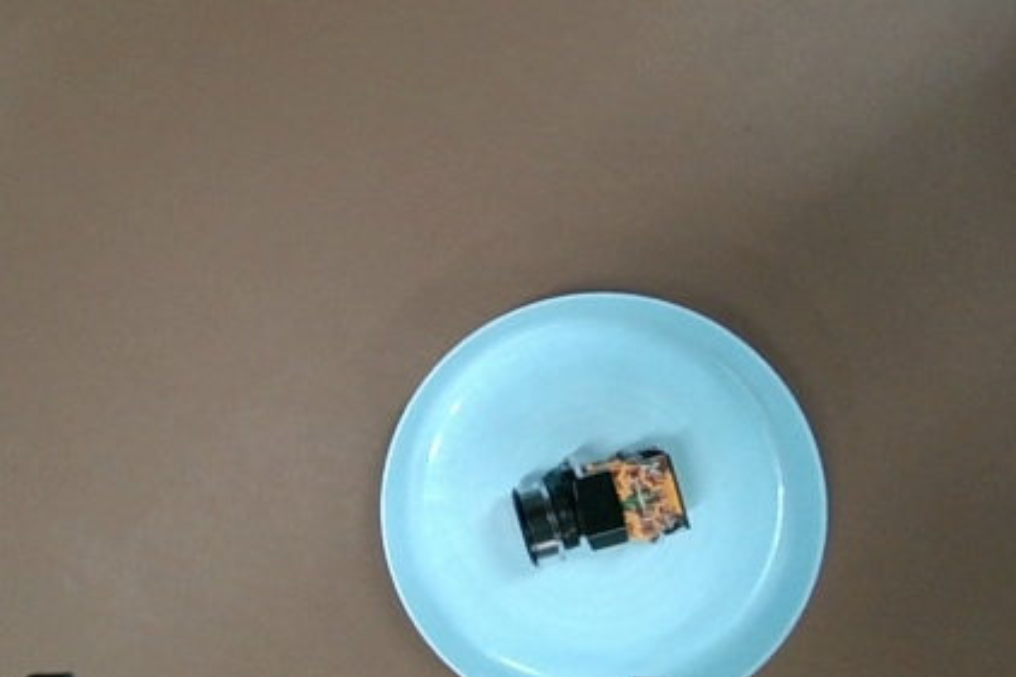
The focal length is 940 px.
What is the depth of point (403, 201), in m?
0.41
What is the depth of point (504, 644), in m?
0.41
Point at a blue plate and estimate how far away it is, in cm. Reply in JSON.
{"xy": [583, 377], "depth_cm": 40.1}
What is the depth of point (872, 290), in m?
0.39
